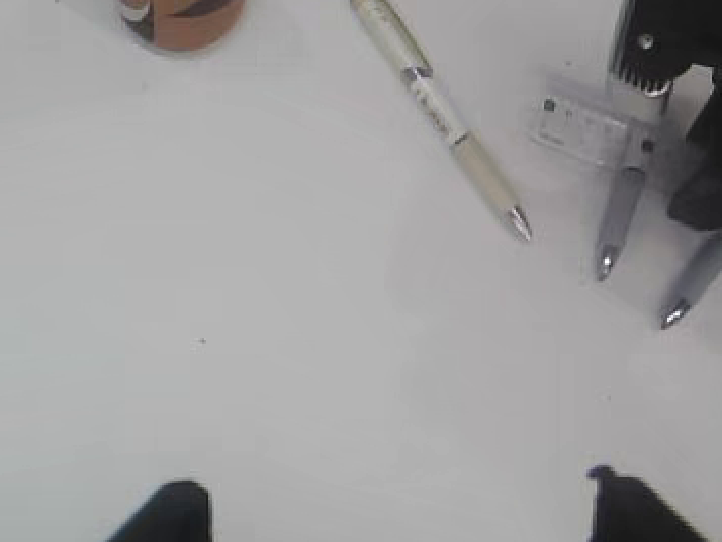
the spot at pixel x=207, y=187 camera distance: 43.1 centimeters.
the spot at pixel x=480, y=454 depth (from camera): 42.3 centimeters.
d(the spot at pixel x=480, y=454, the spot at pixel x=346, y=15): 20.9 centimeters.
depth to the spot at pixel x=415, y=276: 43.7 centimeters.
